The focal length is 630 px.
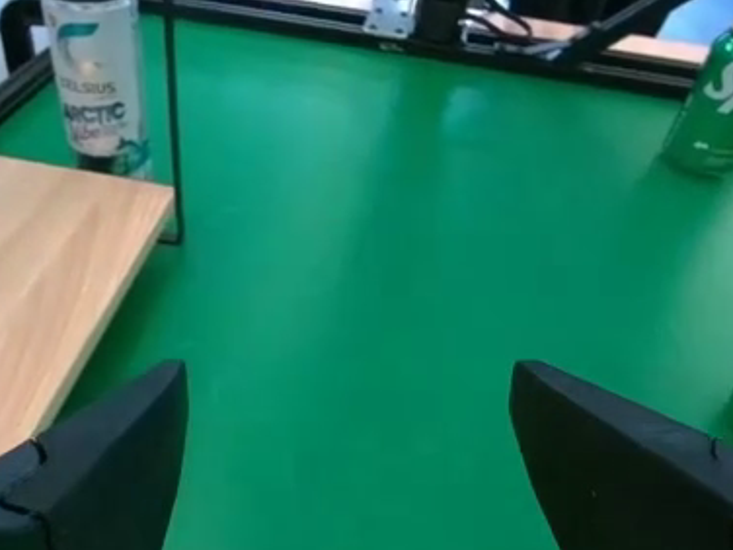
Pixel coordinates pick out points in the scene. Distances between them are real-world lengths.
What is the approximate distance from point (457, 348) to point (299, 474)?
0.142 meters

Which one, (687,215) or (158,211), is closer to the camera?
(158,211)

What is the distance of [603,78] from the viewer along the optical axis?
77.4cm

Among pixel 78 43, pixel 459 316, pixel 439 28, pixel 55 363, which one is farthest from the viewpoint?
pixel 439 28

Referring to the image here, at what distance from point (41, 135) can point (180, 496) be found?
37.4 cm

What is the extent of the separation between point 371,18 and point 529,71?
201mm

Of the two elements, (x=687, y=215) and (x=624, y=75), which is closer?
(x=687, y=215)

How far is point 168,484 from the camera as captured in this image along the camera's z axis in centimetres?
9.2

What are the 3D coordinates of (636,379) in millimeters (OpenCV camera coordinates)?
(173, 68, 431)

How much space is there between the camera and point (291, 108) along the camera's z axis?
63.7cm

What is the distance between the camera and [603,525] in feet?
0.278

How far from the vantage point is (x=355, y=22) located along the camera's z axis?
803 millimetres

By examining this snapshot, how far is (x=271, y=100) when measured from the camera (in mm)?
646

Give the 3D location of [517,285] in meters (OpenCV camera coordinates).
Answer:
(0.109, 0.008, 0.483)

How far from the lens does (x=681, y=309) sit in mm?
493

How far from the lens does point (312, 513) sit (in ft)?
1.050

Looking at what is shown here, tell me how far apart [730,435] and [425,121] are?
1.269ft

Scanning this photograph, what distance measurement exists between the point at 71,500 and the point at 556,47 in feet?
2.676

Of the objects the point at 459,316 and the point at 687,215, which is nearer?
the point at 459,316

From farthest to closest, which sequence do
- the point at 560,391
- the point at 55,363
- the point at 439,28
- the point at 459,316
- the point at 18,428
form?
1. the point at 439,28
2. the point at 459,316
3. the point at 55,363
4. the point at 18,428
5. the point at 560,391

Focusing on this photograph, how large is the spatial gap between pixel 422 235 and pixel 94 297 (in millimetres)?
263

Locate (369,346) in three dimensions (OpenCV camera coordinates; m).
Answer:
(0.001, 0.046, 0.412)

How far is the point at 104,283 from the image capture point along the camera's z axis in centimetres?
35.0
